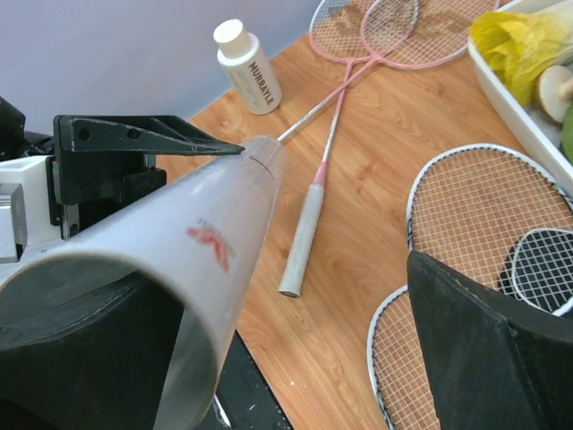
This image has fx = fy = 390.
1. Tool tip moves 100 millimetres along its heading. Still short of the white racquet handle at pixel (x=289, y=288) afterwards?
yes
